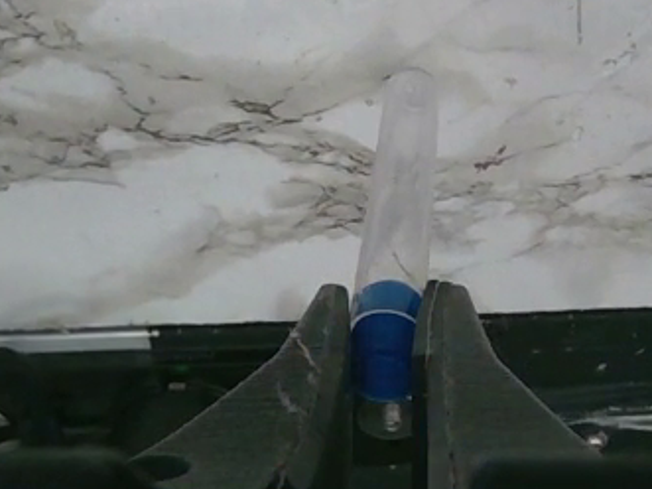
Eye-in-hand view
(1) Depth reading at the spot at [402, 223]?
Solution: Roughly 15.3 centimetres from the viewpoint.
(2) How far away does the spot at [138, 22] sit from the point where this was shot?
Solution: 29.2 centimetres from the camera.
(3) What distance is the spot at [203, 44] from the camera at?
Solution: The spot at [203, 44] sits about 29.5 centimetres away.
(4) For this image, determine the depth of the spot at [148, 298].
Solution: Around 36.6 centimetres.
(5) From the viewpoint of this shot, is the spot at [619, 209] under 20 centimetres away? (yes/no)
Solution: No
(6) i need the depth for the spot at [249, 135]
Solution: 31.5 centimetres, roughly.
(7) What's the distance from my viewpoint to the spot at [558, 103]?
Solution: 29.8 centimetres, roughly.
